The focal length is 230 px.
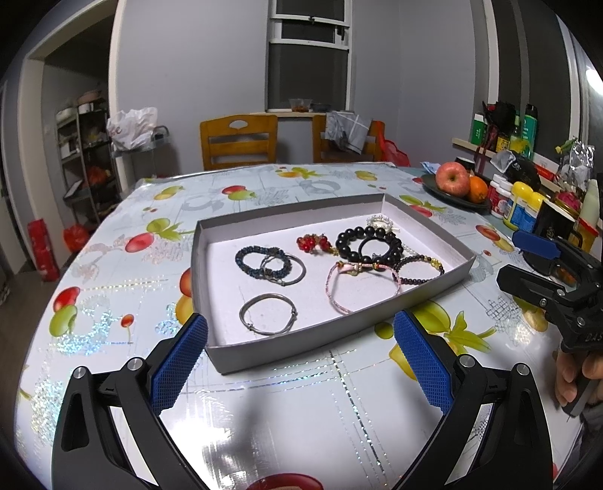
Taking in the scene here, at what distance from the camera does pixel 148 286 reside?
0.221 meters

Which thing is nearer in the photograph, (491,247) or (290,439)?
(290,439)

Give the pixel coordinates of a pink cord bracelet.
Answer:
(360, 287)

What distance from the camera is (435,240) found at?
0.928 ft

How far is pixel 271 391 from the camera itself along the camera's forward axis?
0.141m

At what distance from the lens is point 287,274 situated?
246 millimetres

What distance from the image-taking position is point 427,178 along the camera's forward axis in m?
0.526

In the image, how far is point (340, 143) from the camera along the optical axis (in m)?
1.139

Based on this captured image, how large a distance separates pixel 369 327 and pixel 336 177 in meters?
0.437

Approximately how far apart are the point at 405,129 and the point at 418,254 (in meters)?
1.386

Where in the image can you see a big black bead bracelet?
(368, 245)

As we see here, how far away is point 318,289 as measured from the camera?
22.9 cm

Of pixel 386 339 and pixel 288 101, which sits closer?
pixel 386 339

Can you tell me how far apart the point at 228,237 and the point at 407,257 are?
0.232 meters

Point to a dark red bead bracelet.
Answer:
[418,270]

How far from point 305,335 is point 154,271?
20.7 cm

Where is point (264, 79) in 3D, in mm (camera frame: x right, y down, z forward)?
(-211, -949, 1036)

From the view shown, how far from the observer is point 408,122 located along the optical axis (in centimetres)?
122.2

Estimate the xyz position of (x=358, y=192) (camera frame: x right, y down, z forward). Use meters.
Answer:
(0.119, -0.120, 0.470)

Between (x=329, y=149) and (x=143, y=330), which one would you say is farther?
(x=329, y=149)

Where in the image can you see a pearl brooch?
[379,222]

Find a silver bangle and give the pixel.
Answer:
[268, 314]

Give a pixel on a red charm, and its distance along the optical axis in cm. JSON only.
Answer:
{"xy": [313, 241], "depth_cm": 28.4}
